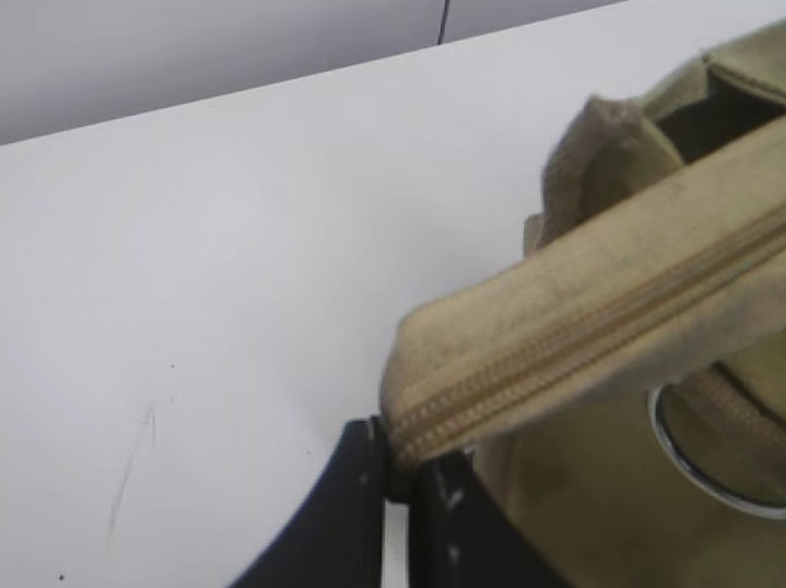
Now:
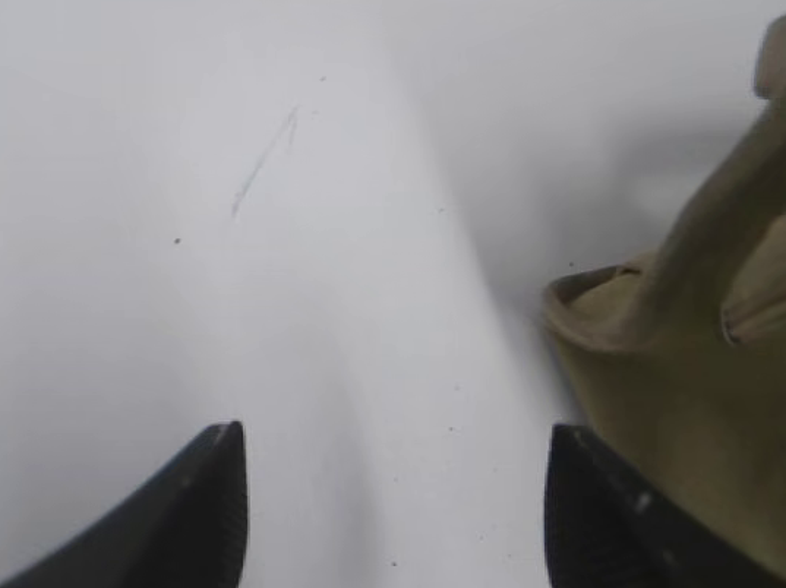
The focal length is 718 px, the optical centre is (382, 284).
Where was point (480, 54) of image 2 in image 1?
[344, 294]
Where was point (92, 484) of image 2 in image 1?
out of view
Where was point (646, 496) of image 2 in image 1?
on the gripper
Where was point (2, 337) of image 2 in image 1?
out of view
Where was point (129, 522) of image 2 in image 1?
on the gripper
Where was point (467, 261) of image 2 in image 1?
hidden
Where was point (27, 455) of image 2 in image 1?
out of view
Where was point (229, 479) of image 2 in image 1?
on the gripper
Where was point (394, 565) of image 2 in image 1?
out of view
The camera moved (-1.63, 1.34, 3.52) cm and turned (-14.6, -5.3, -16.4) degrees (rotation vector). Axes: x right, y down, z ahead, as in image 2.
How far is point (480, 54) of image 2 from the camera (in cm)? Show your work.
Same point in image 1: (344, 294)
Lens distortion: small
Without the rotation = (344, 294) rotated by (14.6, 5.3, 16.4) degrees = (435, 108)
Shift in y = 108 - 54 = 54 px
Pixels from centre = 108 - 284 = -176 px
Depth = (focal length * move down - pixels from centre * move ahead) / shift = (718 * 1.34 - (-176) * 3.52) / 54 = (962.12 - (-619.52)) / 54 = 1581.64 / 54 = 29.3 cm
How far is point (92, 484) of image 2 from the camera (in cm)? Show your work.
Same point in image 1: out of view, so can't triangulate
Depth by eye ≈ 20.4 cm
